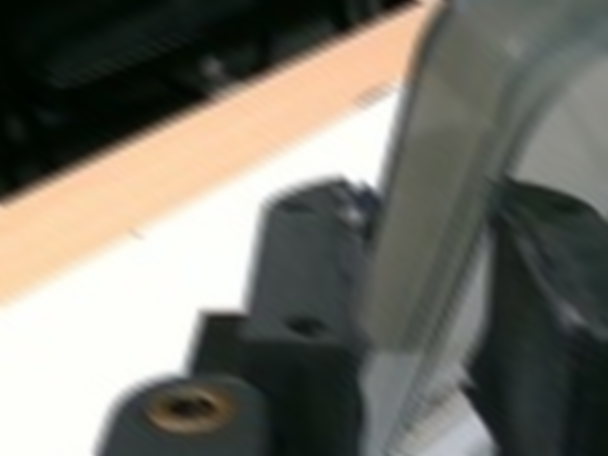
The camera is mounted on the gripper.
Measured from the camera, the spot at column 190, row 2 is 45 inches away.
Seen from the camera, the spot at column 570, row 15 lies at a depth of 3 inches.
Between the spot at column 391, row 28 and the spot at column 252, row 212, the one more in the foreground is the spot at column 252, row 212.
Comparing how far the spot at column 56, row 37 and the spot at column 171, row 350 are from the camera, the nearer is the spot at column 171, row 350.
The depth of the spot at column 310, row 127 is 17 inches.
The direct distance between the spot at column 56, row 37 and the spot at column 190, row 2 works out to 6 inches.
